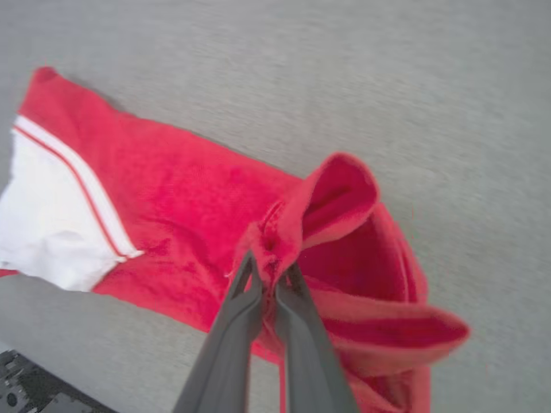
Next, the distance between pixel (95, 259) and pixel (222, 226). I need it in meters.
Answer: About 0.099 m, straight-line.
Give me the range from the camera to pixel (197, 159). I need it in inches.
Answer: About 8.6 in from the camera.
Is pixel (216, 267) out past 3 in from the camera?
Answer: yes
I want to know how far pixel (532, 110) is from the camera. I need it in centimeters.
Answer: The camera is 20.9 cm from pixel (532, 110).
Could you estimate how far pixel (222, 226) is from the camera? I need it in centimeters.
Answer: Estimated at 20.8 cm.
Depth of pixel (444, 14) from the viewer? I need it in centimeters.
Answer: Estimated at 23.1 cm.
